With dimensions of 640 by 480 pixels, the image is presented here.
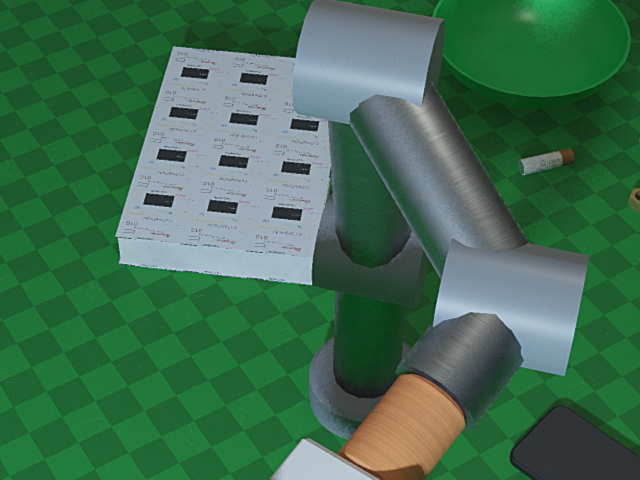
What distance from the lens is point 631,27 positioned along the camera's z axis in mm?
1458

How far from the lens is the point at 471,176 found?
2.585ft

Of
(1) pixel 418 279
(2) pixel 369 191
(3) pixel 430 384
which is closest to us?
(3) pixel 430 384

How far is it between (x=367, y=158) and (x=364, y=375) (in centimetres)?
26.3

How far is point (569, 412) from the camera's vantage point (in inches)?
44.40

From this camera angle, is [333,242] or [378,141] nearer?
[378,141]

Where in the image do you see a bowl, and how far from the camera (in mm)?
[533, 48], 1428 mm

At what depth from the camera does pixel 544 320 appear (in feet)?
2.488

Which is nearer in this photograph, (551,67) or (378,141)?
(378,141)

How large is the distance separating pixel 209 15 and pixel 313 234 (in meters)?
0.349

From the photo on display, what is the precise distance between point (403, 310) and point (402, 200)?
10.07 inches

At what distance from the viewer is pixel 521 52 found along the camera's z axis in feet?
4.669

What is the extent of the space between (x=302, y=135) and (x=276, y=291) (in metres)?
0.159

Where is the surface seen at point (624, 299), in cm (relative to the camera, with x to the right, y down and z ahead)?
(25.6, 5.0, 121.7)

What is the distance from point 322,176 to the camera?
1.261 metres

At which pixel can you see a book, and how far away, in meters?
(228,172), 1.262 meters

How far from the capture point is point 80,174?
1307mm

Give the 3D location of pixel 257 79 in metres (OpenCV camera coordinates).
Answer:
(-0.058, -0.149, 1.345)

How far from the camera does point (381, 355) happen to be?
1.064 meters
